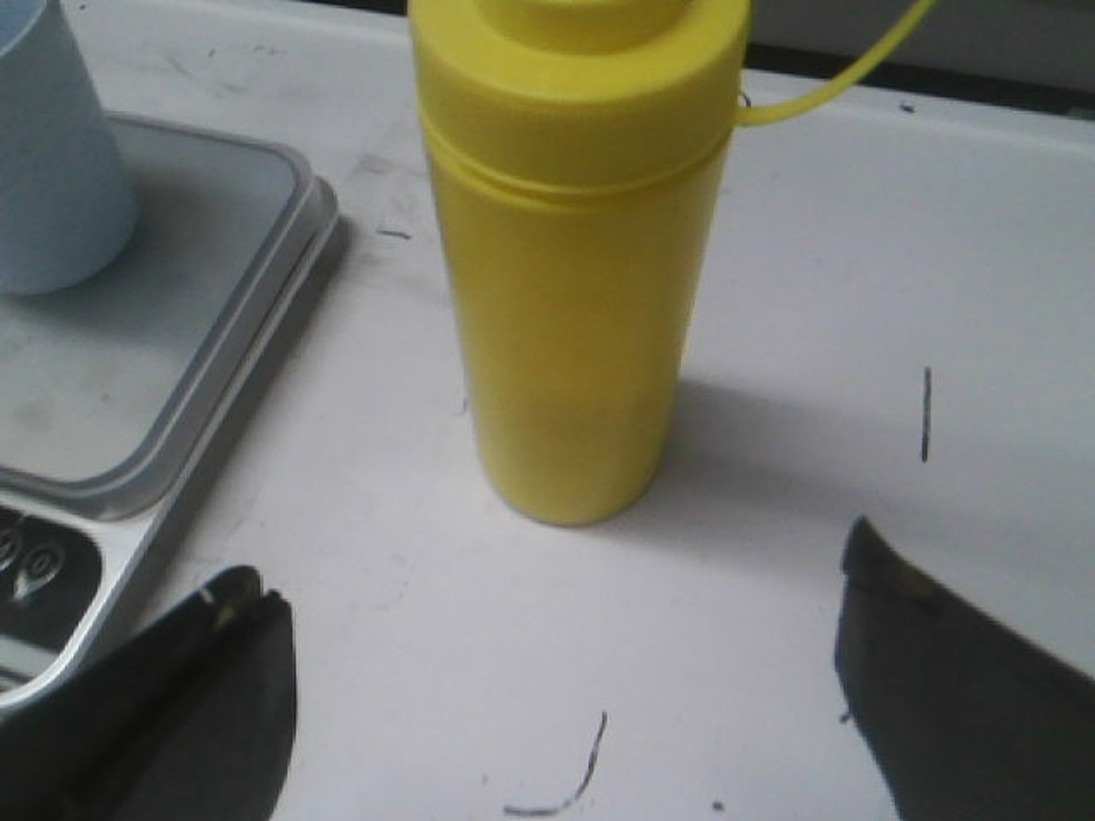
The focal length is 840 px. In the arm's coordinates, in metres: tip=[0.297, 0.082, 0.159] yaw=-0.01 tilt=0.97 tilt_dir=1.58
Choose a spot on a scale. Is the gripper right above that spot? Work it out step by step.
Scale: at (127, 366)
Where the gripper would land: (581, 802)
Offset right in the image ≈ -0.135 m
Offset up in the image ≈ 0.118 m
Image right, in the arm's axes = (cos(yaw), sin(yaw)) = (cos(-0.01), sin(-0.01)) = (1.000, -0.010)
Image up, in the arm's axes = (-sin(yaw), cos(yaw)) = (0.010, 1.000)
Move = offset right · image right + offset up · image up = -0.135 · (1.000, -0.010) + 0.118 · (0.010, 1.000) = (-0.134, 0.119) m
New position = tip + move = (0.297, 0.082) + (-0.134, 0.119) = (0.163, 0.201) m
Distance to move = √((-0.134)² + 0.119²) = 0.179 m
Lined up (within 0.02 m)? 0.179 ≥ 0.02, so no
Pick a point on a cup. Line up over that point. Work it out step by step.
Cup: at (65, 192)
Where the gripper would land: (581, 802)
Offset right in the image ≈ -0.144 m
Offset up in the image ≈ 0.152 m
Image right, in the arm's axes = (cos(yaw), sin(yaw)) = (cos(-0.01), sin(-0.01)) = (1.000, -0.010)
Image up, in the arm's axes = (-sin(yaw), cos(yaw)) = (0.010, 1.000)
Move = offset right · image right + offset up · image up = -0.144 · (1.000, -0.010) + 0.152 · (0.010, 1.000) = (-0.142, 0.153) m
New position = tip + move = (0.297, 0.082) + (-0.142, 0.153) = (0.155, 0.235) m
Distance to move = √((-0.142)² + 0.153²) = 0.209 m
Lined up already (within 0.02 m)? 0.209 ≥ 0.02, so no
